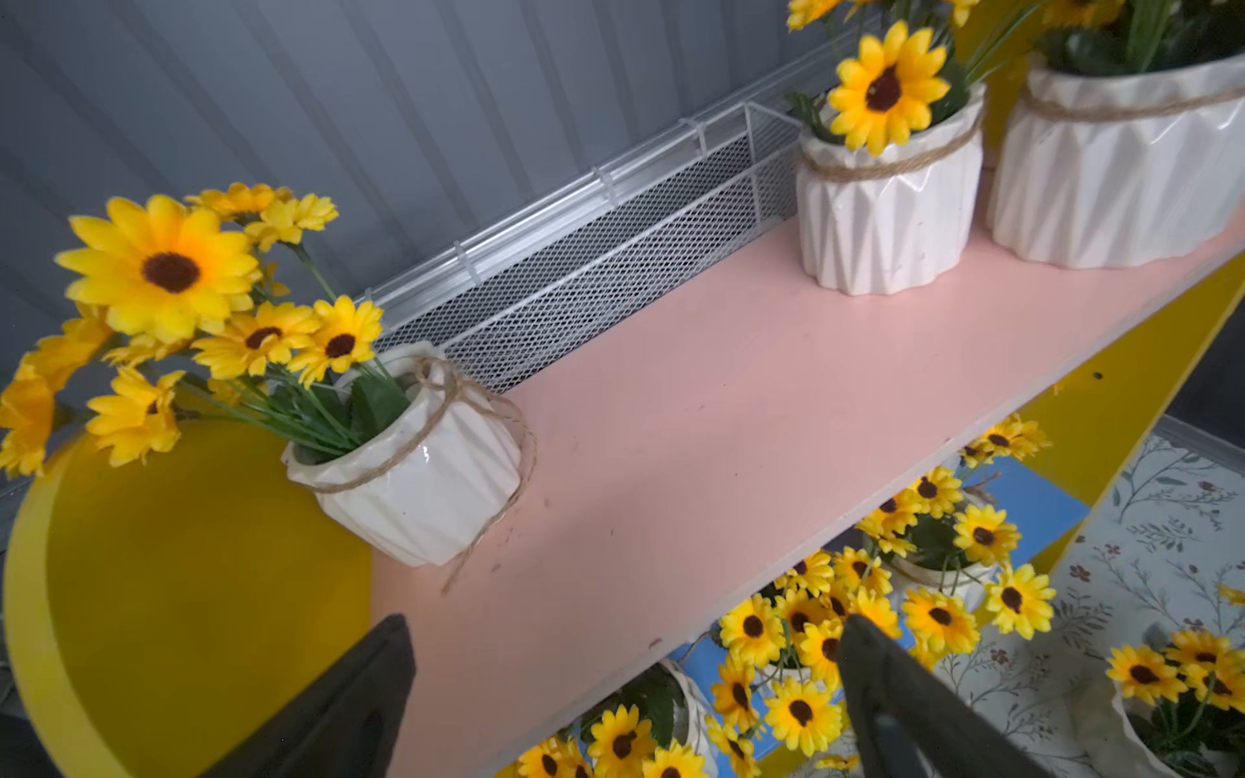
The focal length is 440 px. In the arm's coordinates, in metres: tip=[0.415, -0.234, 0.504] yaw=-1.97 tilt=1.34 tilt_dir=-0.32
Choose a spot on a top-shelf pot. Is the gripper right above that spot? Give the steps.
Top-shelf pot: pixel (419, 472)
Going straight down, the gripper lands at: (700, 738)
Error right in the image ≈ -0.106 m
Error up in the image ≈ 0.090 m
Image right, in the arm's axes = (cos(yaw), sin(yaw)) = (cos(-1.97), sin(-1.97)) = (-0.389, -0.921)
Image up, in the arm's axes = (-sin(yaw), cos(yaw)) = (0.921, -0.389)
Move = error right * image right + error up * image up = -0.106 * (-0.389, -0.921) + 0.090 * (0.921, -0.389) = (0.124, 0.063) m
Target = tip + move = (0.415, -0.234) + (0.124, 0.063) = (0.539, -0.171) m
Length of the move = sqrt(0.124^2 + 0.063^2) = 0.139 m
Lined up (within 0.02 m)? 0.139 >= 0.02, so no
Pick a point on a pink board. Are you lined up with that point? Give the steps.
Pink board: pixel (741, 418)
Going straight down, the gripper lands at: (700, 738)
Error right in the image ≈ 0.041 m
Error up in the image ≈ 0.126 m
Image right, in the arm's axes = (cos(yaw), sin(yaw)) = (cos(-1.97), sin(-1.97)) = (-0.389, -0.921)
Image up, in the arm's axes = (-sin(yaw), cos(yaw)) = (0.921, -0.389)
Move = error right * image right + error up * image up = 0.041 * (-0.389, -0.921) + 0.126 * (0.921, -0.389) = (0.100, -0.087) m
Target = tip + move = (0.415, -0.234) + (0.100, -0.087) = (0.515, -0.321) m
Length of the move = sqrt(0.100^2 + (-0.087)^2) = 0.133 m
Lined up (within 0.02 m)? 0.133 >= 0.02, so no
